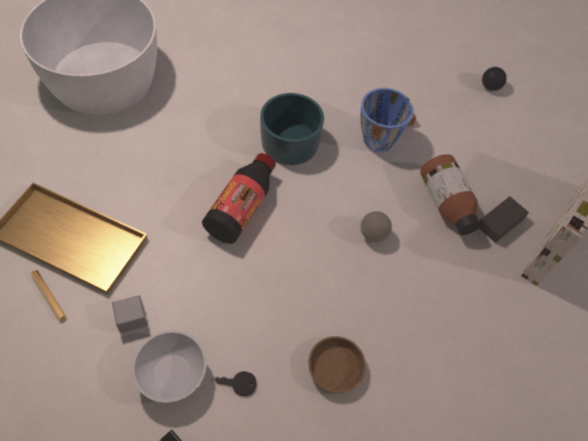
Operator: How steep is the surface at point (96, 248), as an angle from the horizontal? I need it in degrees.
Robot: 0
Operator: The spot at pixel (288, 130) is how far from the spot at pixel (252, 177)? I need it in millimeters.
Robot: 140
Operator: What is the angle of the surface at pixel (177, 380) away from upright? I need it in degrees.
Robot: 90
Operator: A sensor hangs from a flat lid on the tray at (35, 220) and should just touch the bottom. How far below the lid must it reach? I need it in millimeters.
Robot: 10
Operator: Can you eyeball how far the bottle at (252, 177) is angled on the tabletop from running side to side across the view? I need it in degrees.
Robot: 63
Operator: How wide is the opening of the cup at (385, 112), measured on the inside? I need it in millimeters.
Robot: 66
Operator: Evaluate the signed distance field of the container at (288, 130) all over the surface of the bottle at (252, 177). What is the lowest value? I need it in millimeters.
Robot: 20
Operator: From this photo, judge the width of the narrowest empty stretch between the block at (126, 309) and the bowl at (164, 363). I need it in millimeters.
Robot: 27
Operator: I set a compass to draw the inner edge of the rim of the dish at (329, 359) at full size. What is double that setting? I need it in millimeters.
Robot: 62
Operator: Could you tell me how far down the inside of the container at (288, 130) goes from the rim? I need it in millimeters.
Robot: 53
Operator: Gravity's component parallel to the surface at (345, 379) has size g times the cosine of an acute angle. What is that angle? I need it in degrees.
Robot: 90
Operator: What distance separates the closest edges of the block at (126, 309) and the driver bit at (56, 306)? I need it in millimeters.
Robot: 56
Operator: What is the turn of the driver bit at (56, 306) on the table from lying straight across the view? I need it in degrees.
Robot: 52
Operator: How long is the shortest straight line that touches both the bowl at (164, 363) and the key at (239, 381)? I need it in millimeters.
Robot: 18
